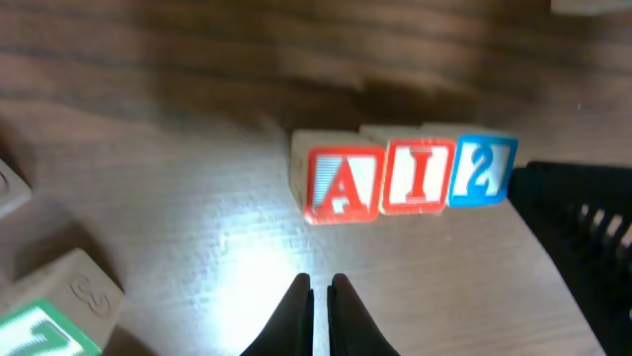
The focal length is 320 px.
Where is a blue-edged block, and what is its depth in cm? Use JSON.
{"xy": [486, 152], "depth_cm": 12.9}
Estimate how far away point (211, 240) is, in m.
0.141
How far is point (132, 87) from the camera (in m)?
0.116
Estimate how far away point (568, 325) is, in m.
0.231
